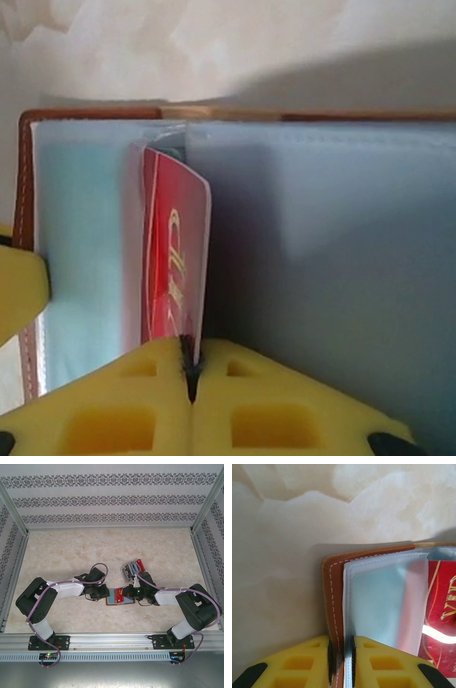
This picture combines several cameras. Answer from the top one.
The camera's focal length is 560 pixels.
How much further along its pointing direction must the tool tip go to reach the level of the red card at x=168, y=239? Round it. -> around 2 centimeters
